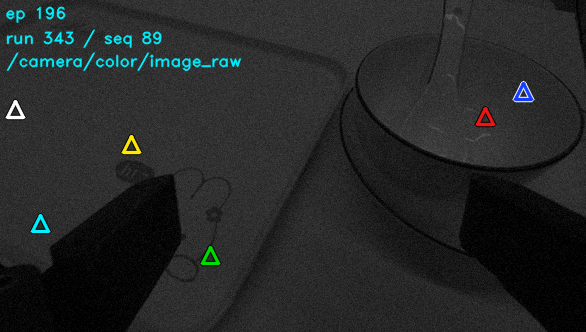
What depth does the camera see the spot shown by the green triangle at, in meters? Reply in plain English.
In camera coordinates, the spot shown by the green triangle has a depth of 0.177 m.
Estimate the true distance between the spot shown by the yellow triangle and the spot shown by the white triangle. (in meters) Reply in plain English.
The segment joining the spot shown by the yellow triangle and the spot shown by the white triangle has a length of 0.120 m.
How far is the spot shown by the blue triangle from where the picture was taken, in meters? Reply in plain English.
The depth of the spot shown by the blue triangle is 0.183 m.
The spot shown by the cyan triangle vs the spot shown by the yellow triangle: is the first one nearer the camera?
Yes.
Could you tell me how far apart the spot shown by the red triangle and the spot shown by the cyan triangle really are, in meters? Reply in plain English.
The spot shown by the cyan triangle lies at a distance from the spot shown by the red triangle of about 0.297 m.
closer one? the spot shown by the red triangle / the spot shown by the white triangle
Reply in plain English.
From the camera's viewpoint, the closer of the spot shown by the red triangle and the spot shown by the white triangle is the spot shown by the red triangle.
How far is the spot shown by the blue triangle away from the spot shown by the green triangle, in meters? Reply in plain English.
Going straight from the spot shown by the blue triangle to the spot shown by the green triangle covers 0.214 m.
